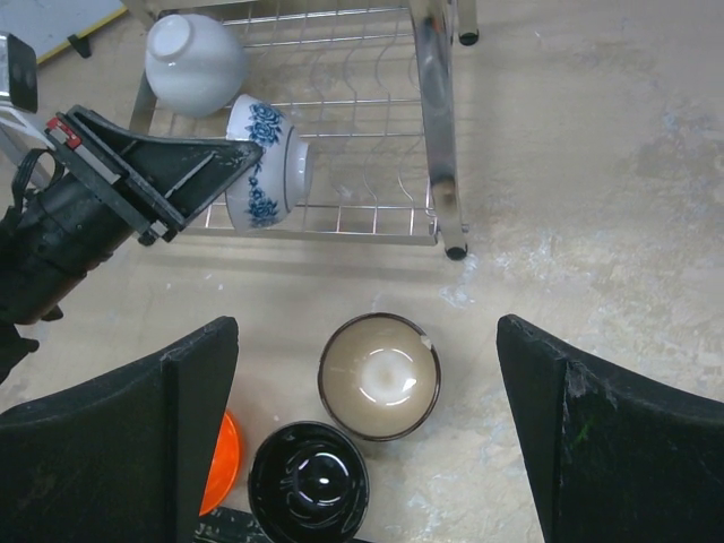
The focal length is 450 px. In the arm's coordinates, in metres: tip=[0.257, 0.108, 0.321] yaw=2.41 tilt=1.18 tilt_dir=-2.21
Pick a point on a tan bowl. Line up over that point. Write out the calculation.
Tan bowl: pixel (378, 379)
Where the gripper would land: (437, 373)
Offset right in the image ≈ -0.062 m
Offset up in the image ≈ -0.001 m
Image right, in the arm's axes = (cos(yaw), sin(yaw)) = (cos(2.41), sin(2.41)) = (-0.744, 0.668)
Image up, in the arm's axes = (-sin(yaw), cos(yaw)) = (-0.668, -0.744)
Move = offset right × image right + offset up × image up = -0.062 × (-0.744, 0.668) + (-0.001) × (-0.668, -0.744) = (0.047, -0.041) m
Target = tip + move = (0.257, 0.108) + (0.047, -0.041) = (0.304, 0.067) m
Distance to move = √(0.047² + (-0.041)²) = 0.062 m
Lined up already (within 0.02 m)? 0.062 ≥ 0.02, so no
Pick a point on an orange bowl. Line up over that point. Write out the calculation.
Orange bowl: pixel (227, 455)
Where the gripper would land: (437, 373)
Offset right in the image ≈ -0.208 m
Offset up in the image ≈ -0.072 m
Image right, in the arm's axes = (cos(yaw), sin(yaw)) = (cos(2.41), sin(2.41)) = (-0.744, 0.668)
Image up, in the arm's axes = (-sin(yaw), cos(yaw)) = (-0.668, -0.744)
Move = offset right × image right + offset up × image up = -0.208 × (-0.744, 0.668) + (-0.072) × (-0.668, -0.744) = (0.203, -0.085) m
Target = tip + move = (0.257, 0.108) + (0.203, -0.085) = (0.460, 0.023) m
Distance to move = √(0.203² + (-0.085)²) = 0.220 m
Lined up already (within 0.02 m)? 0.220 ≥ 0.02, so no
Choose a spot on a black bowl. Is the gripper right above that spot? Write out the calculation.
Black bowl: pixel (308, 477)
Where the gripper would land: (437, 373)
Offset right in the image ≈ -0.132 m
Offset up in the image ≈ -0.093 m
Image right, in the arm's axes = (cos(yaw), sin(yaw)) = (cos(2.41), sin(2.41)) = (-0.744, 0.668)
Image up, in the arm's axes = (-sin(yaw), cos(yaw)) = (-0.668, -0.744)
Move = offset right × image right + offset up × image up = -0.132 × (-0.744, 0.668) + (-0.093) × (-0.668, -0.744) = (0.160, -0.019) m
Target = tip + move = (0.257, 0.108) + (0.160, -0.019) = (0.417, 0.089) m
Distance to move = √(0.160² + (-0.019)²) = 0.161 m
Lined up (within 0.02 m)? 0.161 ≥ 0.02, so no
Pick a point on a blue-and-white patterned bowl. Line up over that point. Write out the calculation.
Blue-and-white patterned bowl: pixel (273, 187)
Where the gripper would land: (437, 373)
Offset right in the image ≈ -0.113 m
Offset up in the image ≈ 0.141 m
Image right, in the arm's axes = (cos(yaw), sin(yaw)) = (cos(2.41), sin(2.41)) = (-0.744, 0.668)
Image up, in the arm's axes = (-sin(yaw), cos(yaw)) = (-0.668, -0.744)
Move = offset right × image right + offset up × image up = -0.113 × (-0.744, 0.668) + 0.141 × (-0.668, -0.744) = (-0.010, -0.180) m
Target = tip + move = (0.257, 0.108) + (-0.010, -0.180) = (0.247, -0.072) m
Distance to move = √((-0.010)² + (-0.180)²) = 0.180 m
Lined up already (within 0.02 m)? 0.180 ≥ 0.02, so no
